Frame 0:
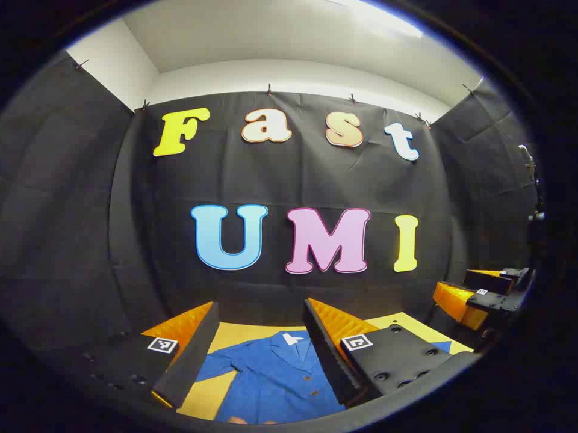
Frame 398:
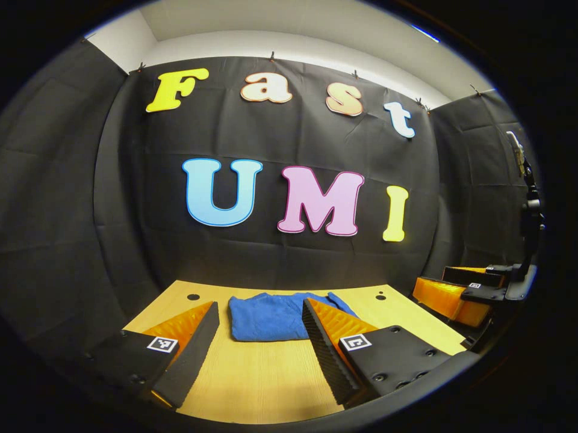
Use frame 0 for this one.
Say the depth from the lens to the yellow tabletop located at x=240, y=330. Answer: about 0.660 meters
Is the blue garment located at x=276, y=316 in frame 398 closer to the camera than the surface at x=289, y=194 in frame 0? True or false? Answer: true
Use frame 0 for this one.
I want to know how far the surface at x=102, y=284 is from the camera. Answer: about 0.487 meters
